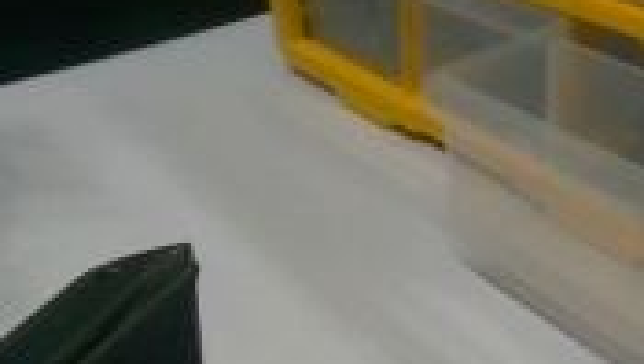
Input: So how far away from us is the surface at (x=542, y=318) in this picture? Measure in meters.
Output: About 0.341 m
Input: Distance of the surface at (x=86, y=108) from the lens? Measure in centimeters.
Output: About 56.2 cm
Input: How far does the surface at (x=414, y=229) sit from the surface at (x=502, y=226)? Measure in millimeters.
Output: About 89 mm
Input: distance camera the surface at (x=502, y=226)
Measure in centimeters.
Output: About 32.5 cm
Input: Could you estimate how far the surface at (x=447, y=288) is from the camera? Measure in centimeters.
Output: About 36.7 cm
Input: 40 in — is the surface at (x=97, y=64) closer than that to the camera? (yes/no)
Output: Yes
